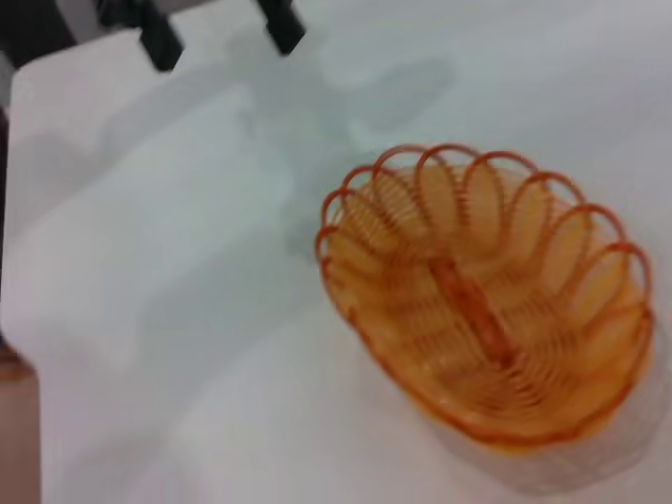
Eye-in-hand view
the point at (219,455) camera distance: 31 centimetres.
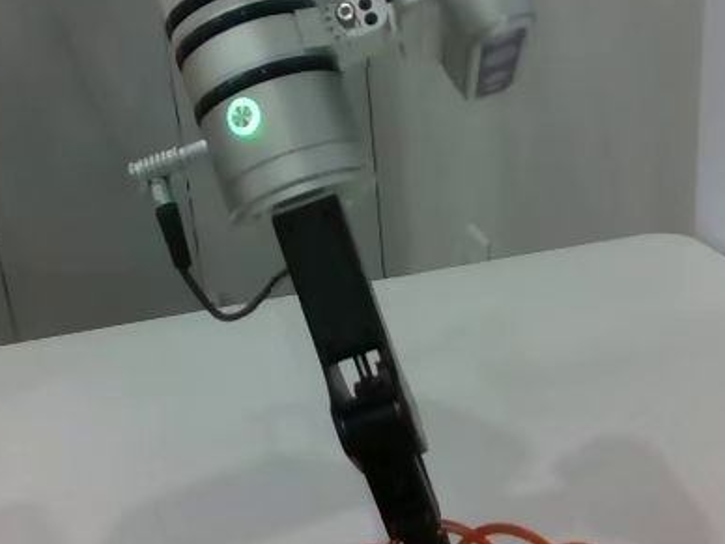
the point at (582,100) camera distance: 130 centimetres.
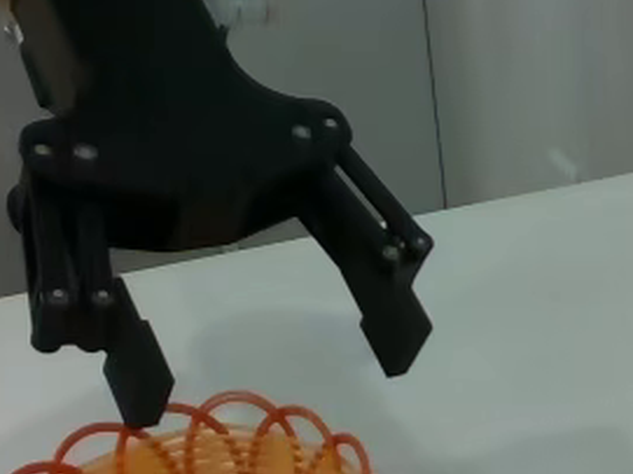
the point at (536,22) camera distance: 159 centimetres.
